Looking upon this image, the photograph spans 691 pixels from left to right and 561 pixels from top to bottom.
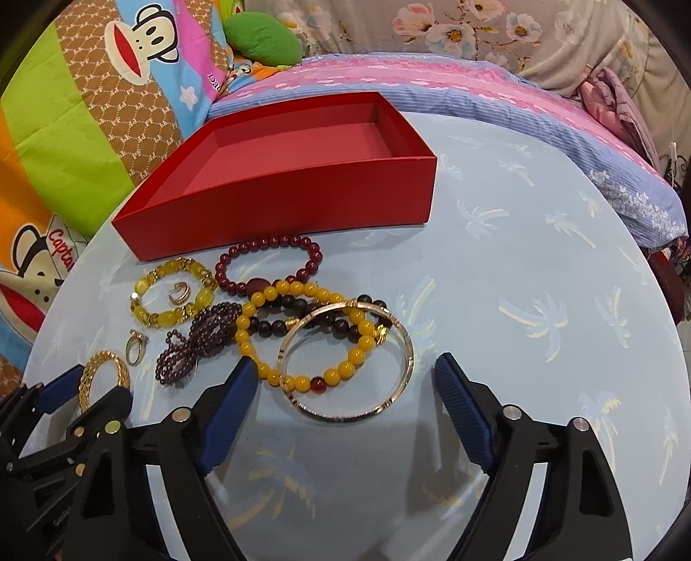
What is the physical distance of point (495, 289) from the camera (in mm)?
141

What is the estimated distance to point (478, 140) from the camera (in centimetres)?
27.3

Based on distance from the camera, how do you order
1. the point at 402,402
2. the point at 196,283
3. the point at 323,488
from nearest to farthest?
the point at 323,488 < the point at 402,402 < the point at 196,283

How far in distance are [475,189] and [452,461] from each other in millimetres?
207

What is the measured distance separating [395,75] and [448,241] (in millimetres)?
563

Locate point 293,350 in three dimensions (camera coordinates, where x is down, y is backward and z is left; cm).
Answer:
(3.0, -13.1, 2.7)

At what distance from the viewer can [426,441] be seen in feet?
0.322

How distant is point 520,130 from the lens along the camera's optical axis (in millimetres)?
338

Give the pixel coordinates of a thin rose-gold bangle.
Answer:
[388, 389]

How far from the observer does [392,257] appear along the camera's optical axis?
16.1cm

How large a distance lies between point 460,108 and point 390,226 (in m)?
0.362

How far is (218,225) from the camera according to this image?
0.163 meters

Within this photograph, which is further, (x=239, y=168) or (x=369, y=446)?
(x=239, y=168)

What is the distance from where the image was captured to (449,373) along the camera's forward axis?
9.7 cm

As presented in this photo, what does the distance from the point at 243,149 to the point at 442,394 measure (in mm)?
348

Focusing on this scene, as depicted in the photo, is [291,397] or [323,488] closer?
[323,488]

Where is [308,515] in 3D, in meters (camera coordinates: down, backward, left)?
(0.094, -0.081, 0.016)

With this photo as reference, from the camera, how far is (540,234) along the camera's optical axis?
165mm

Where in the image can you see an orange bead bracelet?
(304,323)
